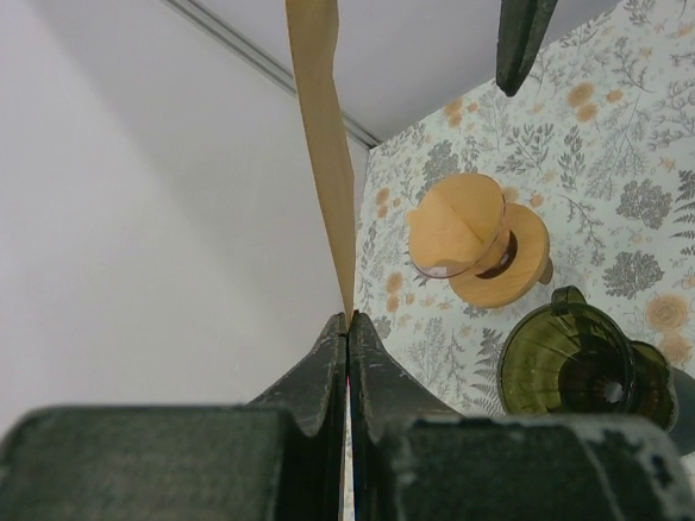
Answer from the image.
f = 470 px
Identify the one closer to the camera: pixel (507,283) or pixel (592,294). pixel (507,283)
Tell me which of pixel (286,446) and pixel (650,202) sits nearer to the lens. pixel (286,446)
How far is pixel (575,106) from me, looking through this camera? 675 mm
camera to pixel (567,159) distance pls 651 mm
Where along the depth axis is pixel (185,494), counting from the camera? 30 mm
